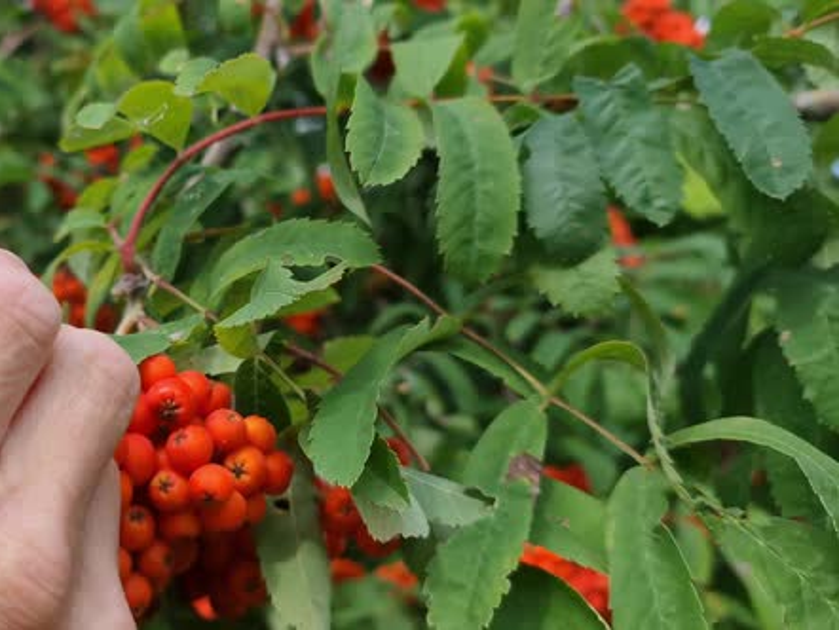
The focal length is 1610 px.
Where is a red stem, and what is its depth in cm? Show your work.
Position in the image: (186, 160)
Edges: (120, 245), (319, 105)
Size in the image = √((319 − 120)² + (245 − 105)²) = 243 px
True size ≈ 5.6 cm
Distance from the camera = focal length × true size / size in the image = 1610 × 5.6 / 243 = 37.1 cm
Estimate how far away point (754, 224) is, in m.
0.368
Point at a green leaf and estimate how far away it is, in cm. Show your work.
Position in the image: (475, 186)
Edges: (469, 97), (479, 279)
Size in the image = √((479 − 469)² + (279 − 97)²) = 182 px
True size ≈ 3.9 cm
Distance from the camera = focal length × true size / size in the image = 1610 × 3.9 / 182 = 34.5 cm
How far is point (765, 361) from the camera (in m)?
0.369
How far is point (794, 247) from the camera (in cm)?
36.7
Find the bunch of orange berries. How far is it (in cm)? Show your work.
Position in the image: (194, 492)
Edges: (188, 372), (202, 615)
Size in the image = √((202 − 188)² + (615 − 372)²) = 243 px
True size ≈ 5.0 cm
Distance from the camera = focal length × true size / size in the image = 1610 × 5.0 / 243 = 33.1 cm
